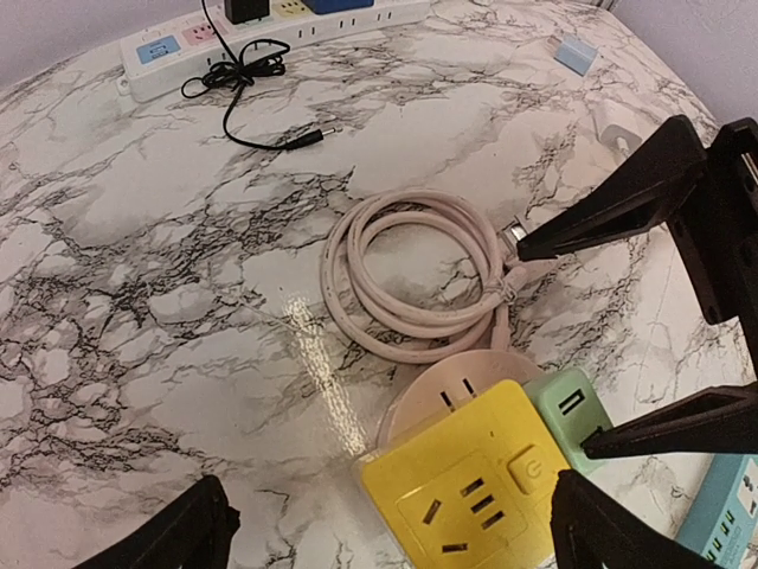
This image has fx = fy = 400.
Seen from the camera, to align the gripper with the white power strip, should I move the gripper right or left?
left
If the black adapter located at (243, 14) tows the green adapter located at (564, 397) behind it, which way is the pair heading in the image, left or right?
left
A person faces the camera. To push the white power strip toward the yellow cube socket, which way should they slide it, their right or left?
left
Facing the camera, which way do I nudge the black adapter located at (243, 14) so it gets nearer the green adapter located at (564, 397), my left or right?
left
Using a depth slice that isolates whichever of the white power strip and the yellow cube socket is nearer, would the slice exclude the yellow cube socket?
no
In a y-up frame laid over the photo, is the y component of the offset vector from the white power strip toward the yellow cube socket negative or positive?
negative
